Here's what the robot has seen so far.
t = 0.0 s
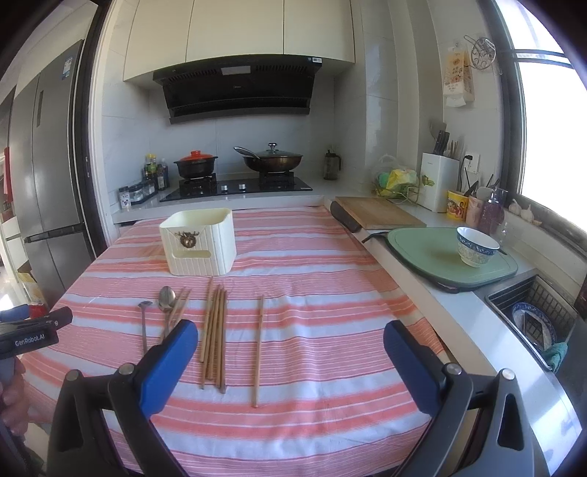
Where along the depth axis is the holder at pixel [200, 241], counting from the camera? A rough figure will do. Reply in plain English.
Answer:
Roughly 46cm from the viewpoint.
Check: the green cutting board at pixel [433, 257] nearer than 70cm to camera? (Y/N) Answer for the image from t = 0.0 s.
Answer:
Y
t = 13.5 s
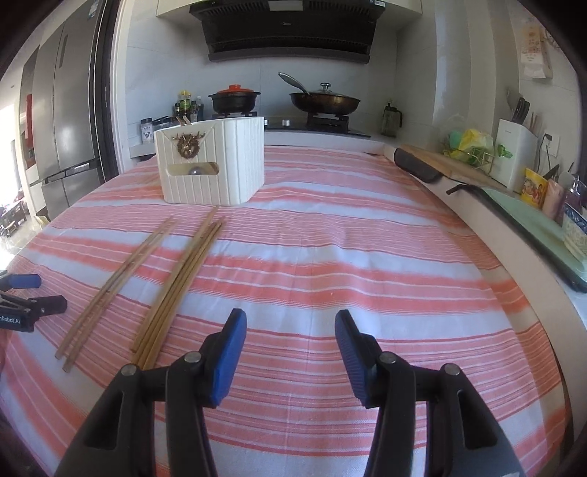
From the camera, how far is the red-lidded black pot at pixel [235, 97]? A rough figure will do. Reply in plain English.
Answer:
I'd estimate 80cm.
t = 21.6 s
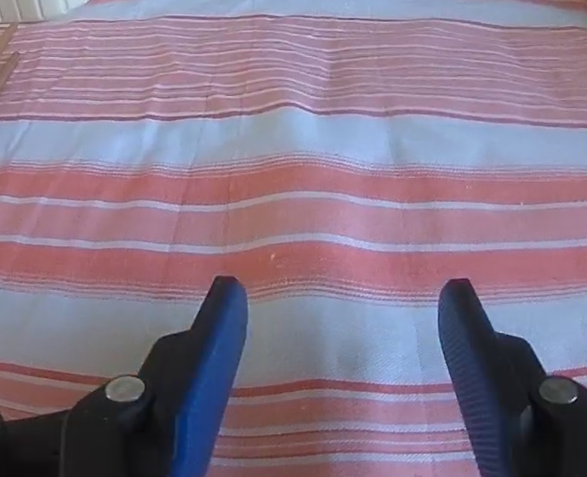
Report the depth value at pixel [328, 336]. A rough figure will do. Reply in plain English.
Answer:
Around 14cm.
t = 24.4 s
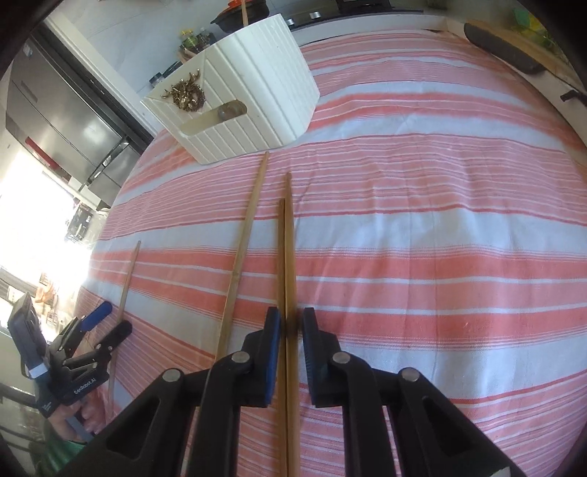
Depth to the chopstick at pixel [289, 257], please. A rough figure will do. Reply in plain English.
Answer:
Roughly 15cm.
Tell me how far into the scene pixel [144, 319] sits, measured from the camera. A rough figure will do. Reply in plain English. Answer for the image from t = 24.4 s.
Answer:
I'd estimate 19cm.
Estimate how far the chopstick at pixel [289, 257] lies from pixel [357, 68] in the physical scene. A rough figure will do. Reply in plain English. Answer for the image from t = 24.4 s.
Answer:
My estimate is 30cm.
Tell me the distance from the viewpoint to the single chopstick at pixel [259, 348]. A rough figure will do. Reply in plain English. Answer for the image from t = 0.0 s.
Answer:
Approximately 32cm.
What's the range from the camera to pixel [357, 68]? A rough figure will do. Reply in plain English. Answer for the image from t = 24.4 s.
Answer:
Close to 23cm.
